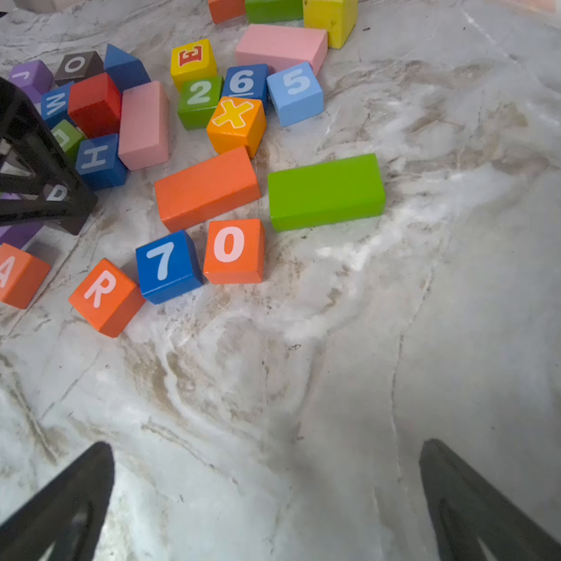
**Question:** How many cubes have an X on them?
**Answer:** Just one

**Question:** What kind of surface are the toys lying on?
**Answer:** They are lying on a grey and white marble-patterned surface with brownish veins.

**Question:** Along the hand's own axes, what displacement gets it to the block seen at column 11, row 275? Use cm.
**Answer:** 15.2 left, 0.7 up and 10.3 forward

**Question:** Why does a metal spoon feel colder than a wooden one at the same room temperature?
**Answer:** Metal conducts heat away from your hand faster than wood does.

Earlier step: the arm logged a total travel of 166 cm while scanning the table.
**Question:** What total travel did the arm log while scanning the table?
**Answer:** The arm logged a total travel of 166 cm.

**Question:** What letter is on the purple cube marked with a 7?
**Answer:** The cube marked with a 7 is blue, not purple, and it shows a number rather than a letter.

